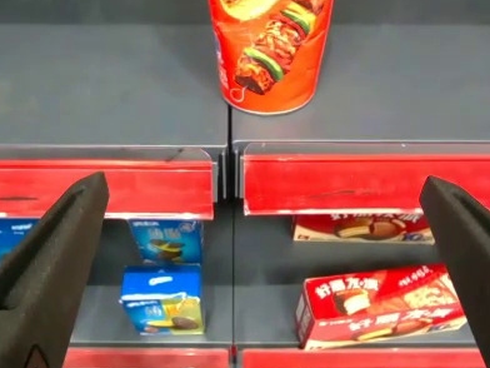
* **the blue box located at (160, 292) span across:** 9 cm
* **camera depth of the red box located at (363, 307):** 46 cm
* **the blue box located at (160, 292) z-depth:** 45 cm
